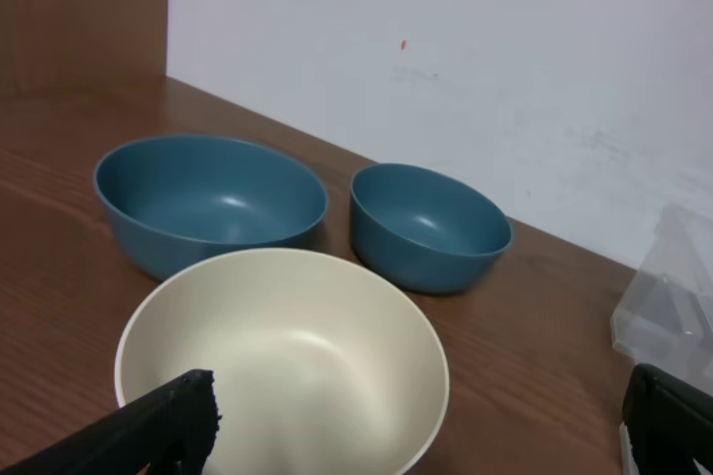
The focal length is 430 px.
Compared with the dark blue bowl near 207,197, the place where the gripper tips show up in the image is lower.
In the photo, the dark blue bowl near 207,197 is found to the left of the gripper.
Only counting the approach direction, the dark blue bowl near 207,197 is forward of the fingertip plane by 30.7cm.
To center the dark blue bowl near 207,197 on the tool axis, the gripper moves 19.3cm to the left and 7.0cm down.
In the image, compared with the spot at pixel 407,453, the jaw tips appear higher.
